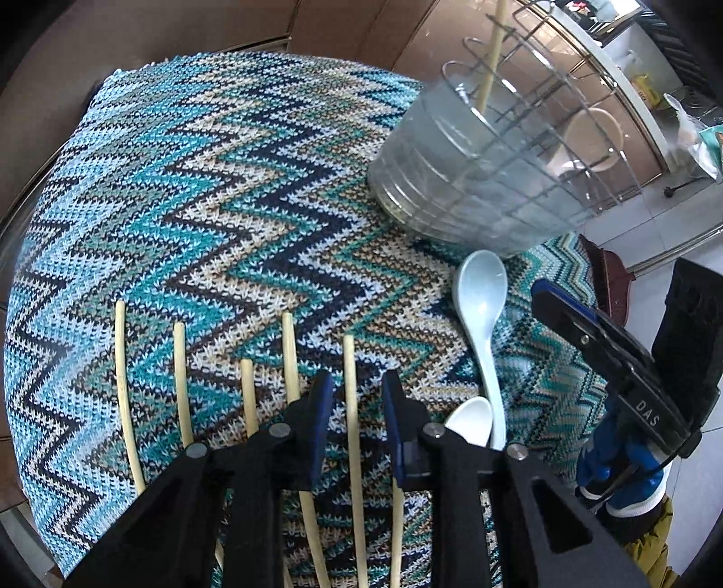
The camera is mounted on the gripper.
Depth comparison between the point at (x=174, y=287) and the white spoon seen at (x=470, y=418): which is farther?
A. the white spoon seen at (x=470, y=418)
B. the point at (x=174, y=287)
A. the white spoon seen at (x=470, y=418)
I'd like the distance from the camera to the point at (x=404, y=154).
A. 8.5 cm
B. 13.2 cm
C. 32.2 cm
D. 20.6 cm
B. 13.2 cm
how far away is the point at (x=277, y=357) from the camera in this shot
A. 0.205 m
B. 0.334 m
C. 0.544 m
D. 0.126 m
D. 0.126 m
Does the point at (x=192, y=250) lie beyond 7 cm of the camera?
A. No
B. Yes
B. Yes
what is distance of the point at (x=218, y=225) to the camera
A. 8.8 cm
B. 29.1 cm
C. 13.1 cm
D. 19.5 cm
C. 13.1 cm
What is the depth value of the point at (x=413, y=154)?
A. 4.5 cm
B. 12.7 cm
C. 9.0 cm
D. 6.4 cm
B. 12.7 cm
